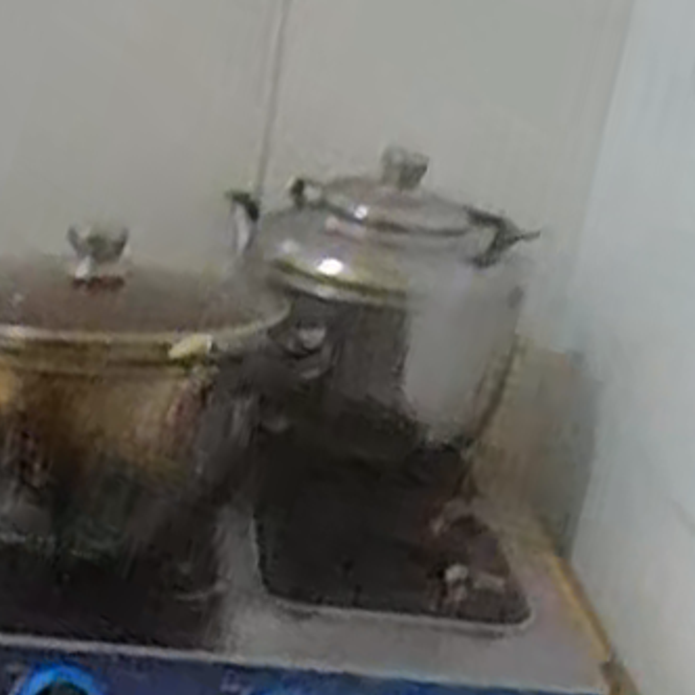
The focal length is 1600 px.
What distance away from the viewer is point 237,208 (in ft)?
4.449

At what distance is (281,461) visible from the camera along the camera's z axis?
4.203 feet

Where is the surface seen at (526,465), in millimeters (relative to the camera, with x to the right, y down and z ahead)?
(139, 92, 1254)

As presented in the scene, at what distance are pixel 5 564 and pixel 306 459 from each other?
344 mm

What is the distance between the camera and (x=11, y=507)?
99.6cm

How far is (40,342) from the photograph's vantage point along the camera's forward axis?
3.085 feet

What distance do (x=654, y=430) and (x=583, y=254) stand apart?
0.613 ft

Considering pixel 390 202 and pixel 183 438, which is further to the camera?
pixel 390 202

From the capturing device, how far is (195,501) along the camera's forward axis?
3.402 ft

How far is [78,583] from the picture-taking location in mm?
1006

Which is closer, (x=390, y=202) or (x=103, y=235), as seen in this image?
(x=103, y=235)

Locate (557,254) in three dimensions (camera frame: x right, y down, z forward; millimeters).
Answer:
(179, -78, 1396)

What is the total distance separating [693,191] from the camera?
122.0 cm

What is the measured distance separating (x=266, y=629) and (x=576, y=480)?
0.318 m

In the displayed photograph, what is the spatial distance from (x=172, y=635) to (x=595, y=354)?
56.7cm

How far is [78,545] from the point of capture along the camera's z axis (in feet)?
3.295

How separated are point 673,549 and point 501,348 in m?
0.200

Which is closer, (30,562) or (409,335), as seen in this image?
(30,562)

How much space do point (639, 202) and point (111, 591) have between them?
1.757 ft

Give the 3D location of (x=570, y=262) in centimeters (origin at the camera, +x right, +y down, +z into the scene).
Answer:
(18.9, -7.1, 139.3)

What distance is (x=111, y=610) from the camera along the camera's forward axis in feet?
3.315
